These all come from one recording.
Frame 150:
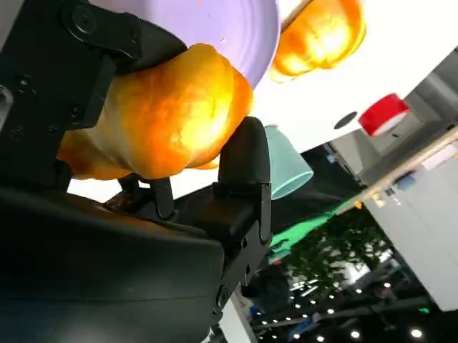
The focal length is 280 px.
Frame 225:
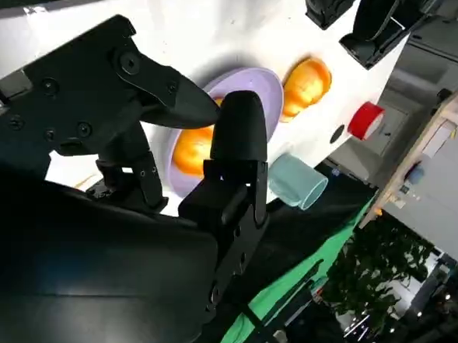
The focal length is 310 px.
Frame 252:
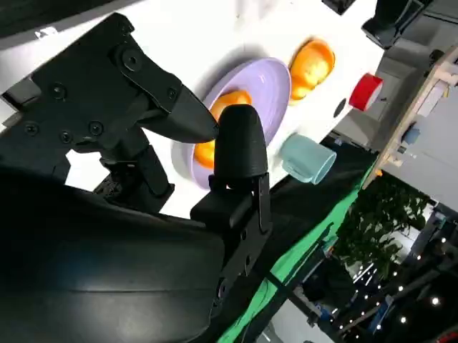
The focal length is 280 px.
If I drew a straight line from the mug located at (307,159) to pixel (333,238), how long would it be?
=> ~48.5 inches
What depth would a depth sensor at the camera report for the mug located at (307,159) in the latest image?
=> ~21.8 inches
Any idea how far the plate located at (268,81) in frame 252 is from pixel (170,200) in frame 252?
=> ~8.3 inches
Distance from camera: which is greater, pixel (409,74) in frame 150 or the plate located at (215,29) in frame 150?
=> pixel (409,74) in frame 150
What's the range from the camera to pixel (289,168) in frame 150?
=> ~15.7 inches
